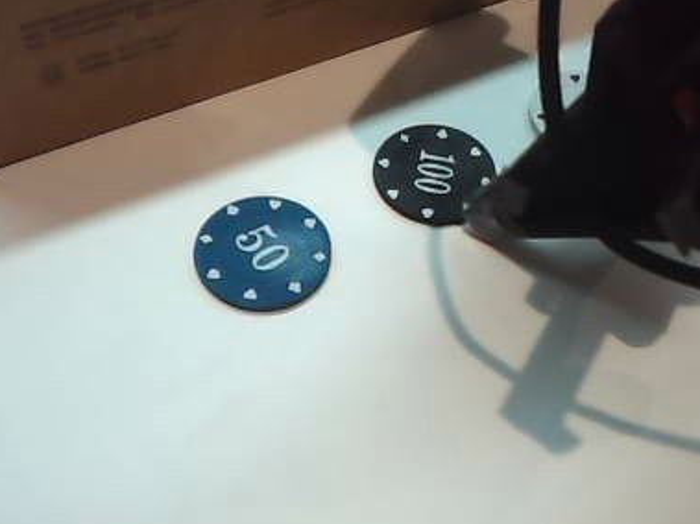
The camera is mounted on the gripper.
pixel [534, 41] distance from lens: 30.0 cm
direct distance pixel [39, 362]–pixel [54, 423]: 1.8 cm
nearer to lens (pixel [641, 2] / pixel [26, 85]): pixel [641, 2]
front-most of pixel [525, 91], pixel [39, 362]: pixel [39, 362]
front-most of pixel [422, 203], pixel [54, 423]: pixel [54, 423]
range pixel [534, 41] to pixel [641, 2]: 13.2 cm
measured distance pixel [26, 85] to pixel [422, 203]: 11.6 cm
